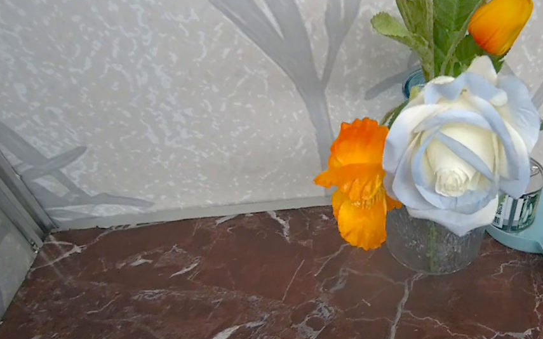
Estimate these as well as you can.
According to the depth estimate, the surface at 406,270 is 475 millimeters from the camera.
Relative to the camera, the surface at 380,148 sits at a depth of 225 millimeters.
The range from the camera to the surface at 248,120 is 576 millimeters.
